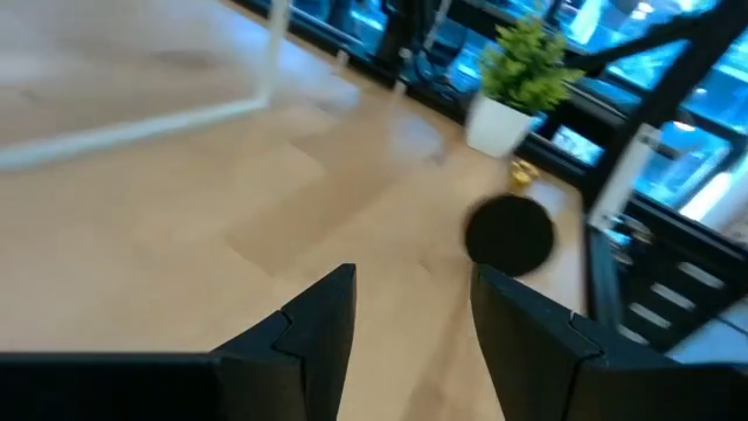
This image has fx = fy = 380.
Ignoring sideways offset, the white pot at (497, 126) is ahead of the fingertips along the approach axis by fifteen inches.
